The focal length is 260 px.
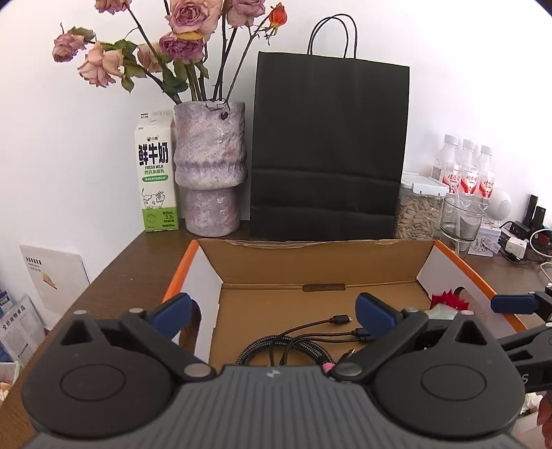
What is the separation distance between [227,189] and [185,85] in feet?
0.636

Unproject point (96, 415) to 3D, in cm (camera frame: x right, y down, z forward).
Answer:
(-3.8, 3.9, 3.4)

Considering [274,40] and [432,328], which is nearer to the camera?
[432,328]

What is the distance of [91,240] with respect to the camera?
2.010ft

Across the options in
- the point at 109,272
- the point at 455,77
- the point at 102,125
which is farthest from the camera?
the point at 102,125

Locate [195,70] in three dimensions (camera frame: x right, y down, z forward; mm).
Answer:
(-120, -247, 328)

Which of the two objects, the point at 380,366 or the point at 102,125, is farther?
the point at 102,125

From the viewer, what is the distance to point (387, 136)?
1.189 ft

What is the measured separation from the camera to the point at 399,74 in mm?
316

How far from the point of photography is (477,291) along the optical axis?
0.219m

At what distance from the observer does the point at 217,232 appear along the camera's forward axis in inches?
18.03

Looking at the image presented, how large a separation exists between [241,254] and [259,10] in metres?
0.330

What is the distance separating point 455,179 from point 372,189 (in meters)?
0.224

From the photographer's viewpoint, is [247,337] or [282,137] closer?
[247,337]

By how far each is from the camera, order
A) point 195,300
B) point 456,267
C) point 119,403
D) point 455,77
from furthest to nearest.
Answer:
point 455,77 → point 456,267 → point 195,300 → point 119,403

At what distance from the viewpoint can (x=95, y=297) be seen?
28.2 centimetres

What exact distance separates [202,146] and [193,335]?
0.287 metres

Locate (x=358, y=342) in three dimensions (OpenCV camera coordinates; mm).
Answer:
(89, 116, 242)

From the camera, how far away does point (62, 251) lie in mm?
643

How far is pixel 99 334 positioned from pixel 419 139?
1.930 ft

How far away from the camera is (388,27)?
1.204 ft

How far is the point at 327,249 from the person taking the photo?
30.7cm

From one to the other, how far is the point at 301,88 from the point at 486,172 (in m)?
0.466
